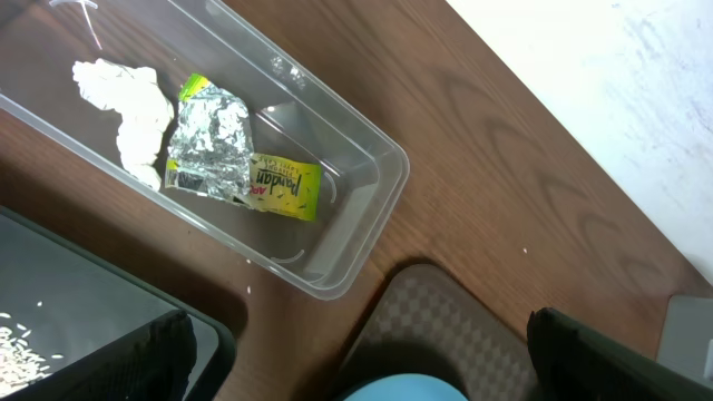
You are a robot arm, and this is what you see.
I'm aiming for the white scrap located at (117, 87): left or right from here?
left

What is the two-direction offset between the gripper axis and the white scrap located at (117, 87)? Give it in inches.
left: 7.1, up: 1.2

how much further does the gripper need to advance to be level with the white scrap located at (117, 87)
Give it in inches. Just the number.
8.1

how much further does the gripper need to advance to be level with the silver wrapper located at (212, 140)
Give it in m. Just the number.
0.211

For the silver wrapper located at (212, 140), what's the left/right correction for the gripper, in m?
left: 0.118

